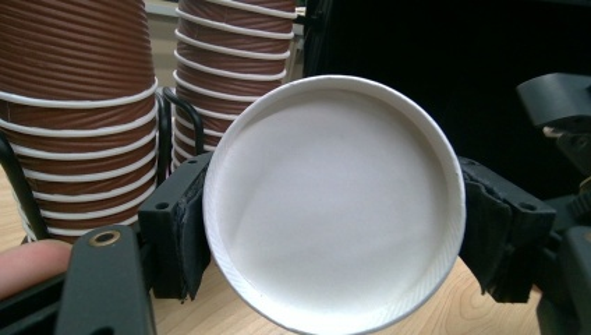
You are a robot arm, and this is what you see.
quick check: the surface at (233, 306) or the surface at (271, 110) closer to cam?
The surface at (271, 110) is in front.
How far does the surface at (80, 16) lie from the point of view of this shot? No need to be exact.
It's 140 millimeters away.
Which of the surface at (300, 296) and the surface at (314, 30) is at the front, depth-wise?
The surface at (300, 296) is closer to the camera.
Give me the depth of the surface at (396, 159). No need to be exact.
Roughly 87 millimeters from the viewpoint.
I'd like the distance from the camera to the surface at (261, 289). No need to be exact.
Maybe 83 millimeters.
